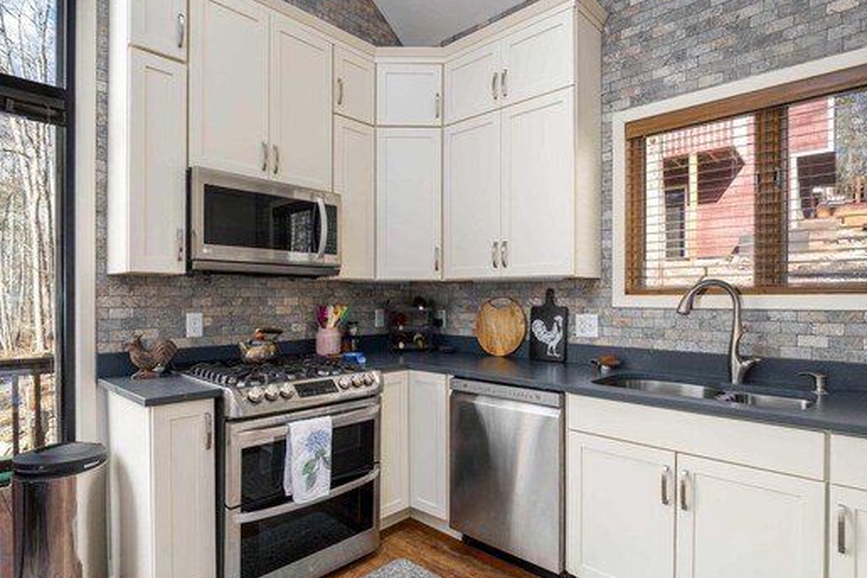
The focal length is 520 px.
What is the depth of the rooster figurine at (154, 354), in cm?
229.5
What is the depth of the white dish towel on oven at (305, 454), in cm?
219.5
